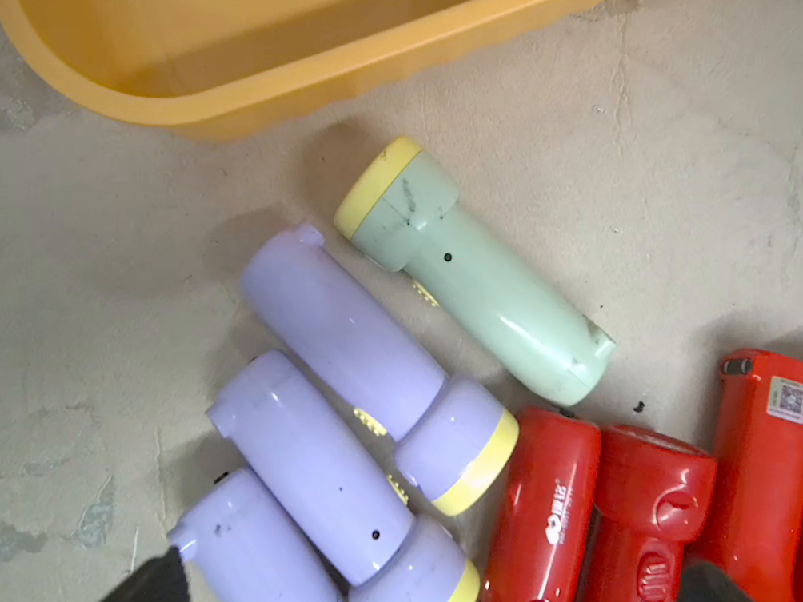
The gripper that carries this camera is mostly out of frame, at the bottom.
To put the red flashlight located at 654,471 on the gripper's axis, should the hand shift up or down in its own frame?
down

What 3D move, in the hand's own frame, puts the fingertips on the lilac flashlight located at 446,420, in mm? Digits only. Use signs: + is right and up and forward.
3, -43, 95

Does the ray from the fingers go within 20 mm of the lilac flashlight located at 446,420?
No

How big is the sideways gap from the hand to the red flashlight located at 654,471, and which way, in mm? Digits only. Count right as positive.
82

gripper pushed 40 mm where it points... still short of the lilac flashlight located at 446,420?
Yes

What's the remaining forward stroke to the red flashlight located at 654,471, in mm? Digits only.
89

